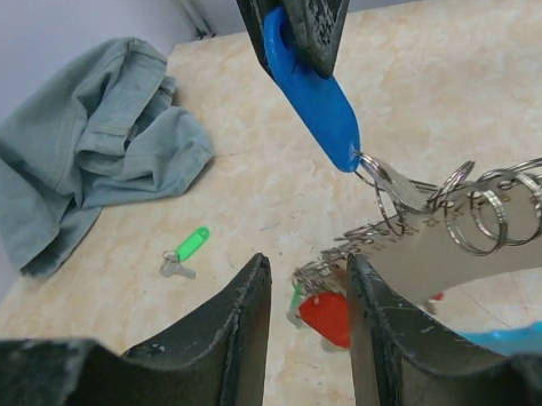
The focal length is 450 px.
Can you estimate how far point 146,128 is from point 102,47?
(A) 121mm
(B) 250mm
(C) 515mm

(A)

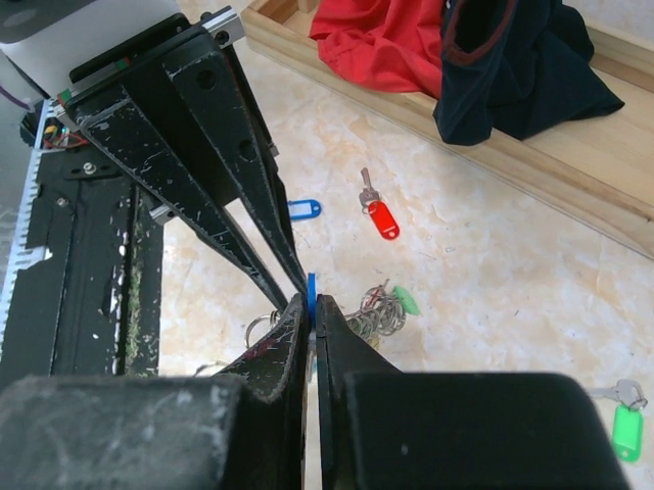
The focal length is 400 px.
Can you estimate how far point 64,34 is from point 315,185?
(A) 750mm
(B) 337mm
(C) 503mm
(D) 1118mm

(B)

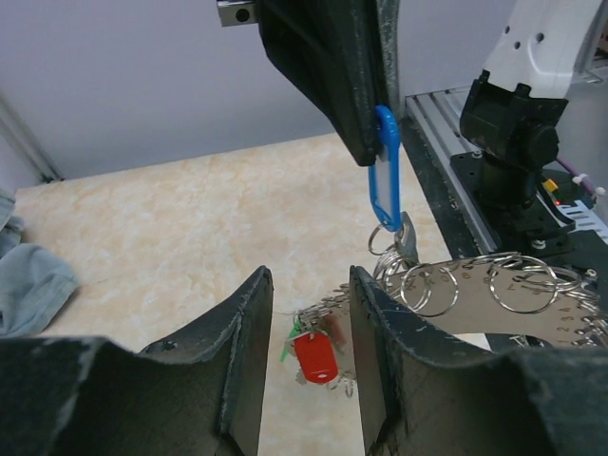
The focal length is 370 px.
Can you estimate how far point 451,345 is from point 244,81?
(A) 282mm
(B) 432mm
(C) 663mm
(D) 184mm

(C)

